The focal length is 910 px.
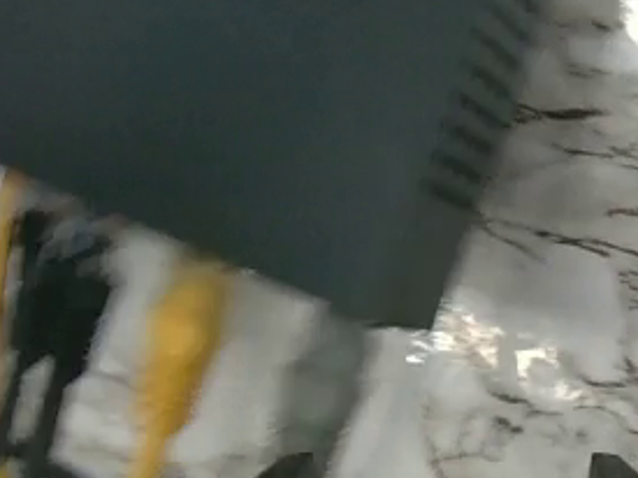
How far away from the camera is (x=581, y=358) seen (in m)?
0.20

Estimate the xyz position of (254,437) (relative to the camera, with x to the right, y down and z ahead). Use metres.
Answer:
(-0.017, 0.053, 0.246)

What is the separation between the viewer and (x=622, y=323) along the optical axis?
7.72 inches

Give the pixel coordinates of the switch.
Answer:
(200, 3)

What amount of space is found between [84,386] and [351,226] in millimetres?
131

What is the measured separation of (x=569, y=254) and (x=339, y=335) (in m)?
0.06

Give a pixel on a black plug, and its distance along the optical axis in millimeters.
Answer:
[66, 295], 254 millimeters

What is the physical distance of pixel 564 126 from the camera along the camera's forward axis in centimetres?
19.7

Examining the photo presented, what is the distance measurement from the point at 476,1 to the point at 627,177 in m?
0.06

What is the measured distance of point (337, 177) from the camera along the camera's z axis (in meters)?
0.17

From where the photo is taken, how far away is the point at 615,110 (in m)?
0.19

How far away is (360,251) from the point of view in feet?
0.56

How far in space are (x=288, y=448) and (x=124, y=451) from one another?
54 millimetres

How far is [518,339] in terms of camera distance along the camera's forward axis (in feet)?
0.68

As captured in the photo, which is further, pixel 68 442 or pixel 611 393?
pixel 68 442

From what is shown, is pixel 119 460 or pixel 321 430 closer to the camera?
pixel 321 430

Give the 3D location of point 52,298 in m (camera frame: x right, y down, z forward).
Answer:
(-0.069, 0.016, 0.256)

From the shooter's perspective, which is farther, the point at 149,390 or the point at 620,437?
the point at 149,390

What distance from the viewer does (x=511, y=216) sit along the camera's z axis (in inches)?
8.08
